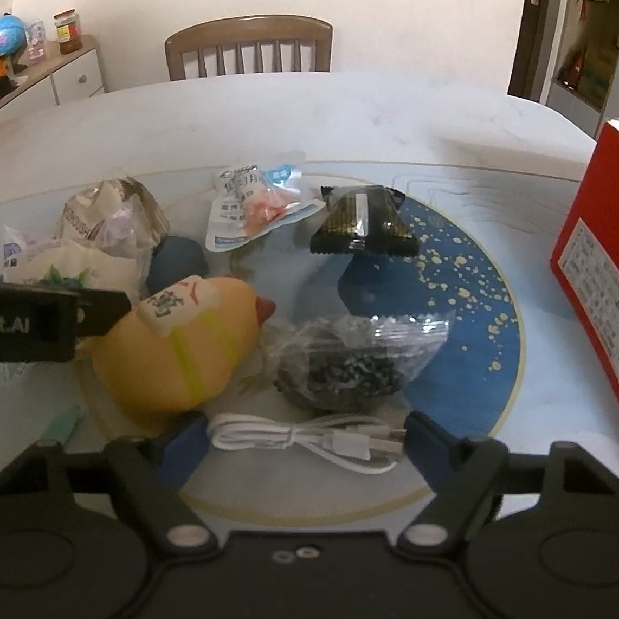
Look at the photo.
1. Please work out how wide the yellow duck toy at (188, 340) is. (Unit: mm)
44 millimetres
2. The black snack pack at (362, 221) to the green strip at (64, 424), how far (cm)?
18.1 centimetres
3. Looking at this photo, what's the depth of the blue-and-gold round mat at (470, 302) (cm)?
21.2 centimetres
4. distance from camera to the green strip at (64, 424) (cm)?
15.7 centimetres
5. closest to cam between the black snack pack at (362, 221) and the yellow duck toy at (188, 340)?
the yellow duck toy
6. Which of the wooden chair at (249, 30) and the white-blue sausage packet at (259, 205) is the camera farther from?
the wooden chair
